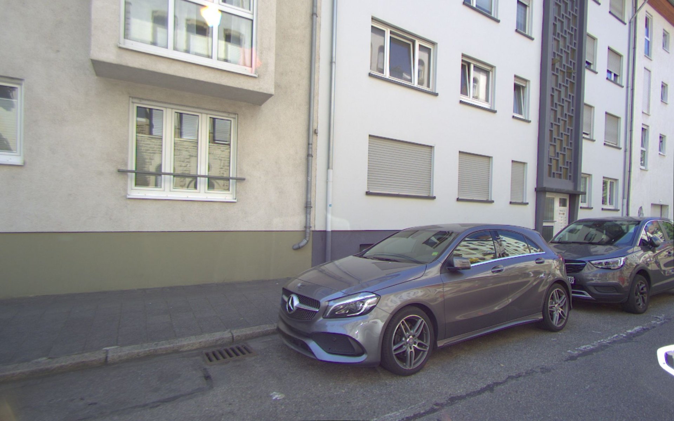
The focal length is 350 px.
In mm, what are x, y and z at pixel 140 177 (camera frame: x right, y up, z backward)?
(-3574, 609, -6206)

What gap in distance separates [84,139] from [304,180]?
3.93 m

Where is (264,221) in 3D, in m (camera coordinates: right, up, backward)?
(-1.56, -0.16, -7.20)

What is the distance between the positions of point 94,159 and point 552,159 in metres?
15.7

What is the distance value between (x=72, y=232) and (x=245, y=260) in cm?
289

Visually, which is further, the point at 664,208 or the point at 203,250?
the point at 664,208

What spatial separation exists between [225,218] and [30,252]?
2982mm

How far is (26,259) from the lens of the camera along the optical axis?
17.6 ft

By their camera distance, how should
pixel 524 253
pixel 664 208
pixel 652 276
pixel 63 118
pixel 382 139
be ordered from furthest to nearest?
pixel 664 208, pixel 382 139, pixel 652 276, pixel 63 118, pixel 524 253

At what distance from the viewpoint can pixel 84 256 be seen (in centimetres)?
570

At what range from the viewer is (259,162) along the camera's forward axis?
23.3ft

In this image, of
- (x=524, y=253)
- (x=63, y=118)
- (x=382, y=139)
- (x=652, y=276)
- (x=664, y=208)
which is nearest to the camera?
(x=524, y=253)

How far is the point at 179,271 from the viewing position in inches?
252

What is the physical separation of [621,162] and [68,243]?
21.2 meters

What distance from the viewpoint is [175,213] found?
6369mm

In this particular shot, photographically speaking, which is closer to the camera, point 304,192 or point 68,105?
point 68,105

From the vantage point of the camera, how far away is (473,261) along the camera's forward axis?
4648mm

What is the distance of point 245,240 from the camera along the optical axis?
23.0 ft

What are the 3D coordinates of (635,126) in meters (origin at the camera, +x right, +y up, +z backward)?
(15.09, 4.23, -17.60)

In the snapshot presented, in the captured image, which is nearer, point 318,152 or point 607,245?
point 607,245

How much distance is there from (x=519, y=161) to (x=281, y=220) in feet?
30.3

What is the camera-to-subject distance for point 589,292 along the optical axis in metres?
5.65

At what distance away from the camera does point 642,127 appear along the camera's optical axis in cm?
1827
